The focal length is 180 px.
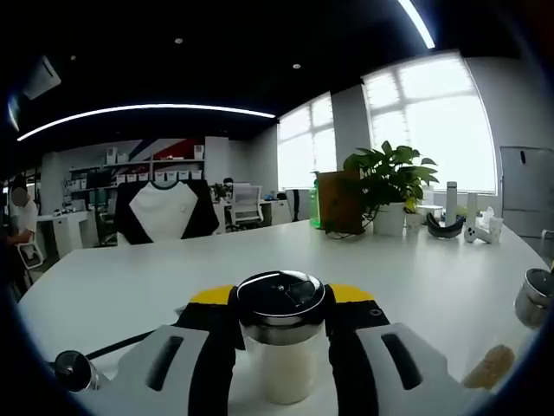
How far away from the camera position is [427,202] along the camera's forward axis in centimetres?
123.5

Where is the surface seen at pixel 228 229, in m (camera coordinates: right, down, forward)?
(-0.808, 0.352, 2.598)

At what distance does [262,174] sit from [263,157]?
1.520ft

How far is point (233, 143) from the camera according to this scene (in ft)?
16.14

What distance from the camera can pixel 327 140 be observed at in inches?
116.88

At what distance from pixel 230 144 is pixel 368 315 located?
17.623 ft

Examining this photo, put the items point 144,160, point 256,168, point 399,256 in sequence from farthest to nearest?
point 256,168
point 144,160
point 399,256

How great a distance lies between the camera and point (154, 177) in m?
3.65

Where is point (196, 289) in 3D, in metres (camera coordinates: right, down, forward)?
(-0.166, 0.162, 0.298)

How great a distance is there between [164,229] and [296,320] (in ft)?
2.48

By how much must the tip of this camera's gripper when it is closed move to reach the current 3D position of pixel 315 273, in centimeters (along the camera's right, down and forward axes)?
(7.4, 9.7, 24.8)

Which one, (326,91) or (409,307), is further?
(326,91)

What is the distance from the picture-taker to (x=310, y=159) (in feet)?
11.01

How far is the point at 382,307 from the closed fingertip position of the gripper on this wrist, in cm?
21.5

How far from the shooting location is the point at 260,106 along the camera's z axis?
3.68m

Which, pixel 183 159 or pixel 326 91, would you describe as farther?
pixel 183 159

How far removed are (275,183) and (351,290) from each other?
4288 millimetres

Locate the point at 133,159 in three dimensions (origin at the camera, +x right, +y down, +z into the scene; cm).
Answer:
(-382.4, -116.5, 340.4)

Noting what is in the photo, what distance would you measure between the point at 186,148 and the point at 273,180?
2.52 m

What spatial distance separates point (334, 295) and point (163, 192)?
83.2cm

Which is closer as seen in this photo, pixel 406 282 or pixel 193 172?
pixel 406 282

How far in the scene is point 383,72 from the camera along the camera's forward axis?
181.9 cm

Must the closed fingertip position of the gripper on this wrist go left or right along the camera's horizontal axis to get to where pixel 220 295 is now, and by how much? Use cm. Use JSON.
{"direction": "left", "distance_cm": 3.4}

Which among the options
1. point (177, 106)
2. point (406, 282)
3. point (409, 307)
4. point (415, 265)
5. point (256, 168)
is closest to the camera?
point (409, 307)

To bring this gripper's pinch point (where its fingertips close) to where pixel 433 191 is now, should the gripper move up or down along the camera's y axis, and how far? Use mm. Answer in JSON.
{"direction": "up", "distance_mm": 175}

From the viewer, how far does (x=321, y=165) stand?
3136 mm

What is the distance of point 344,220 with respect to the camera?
72.2 centimetres
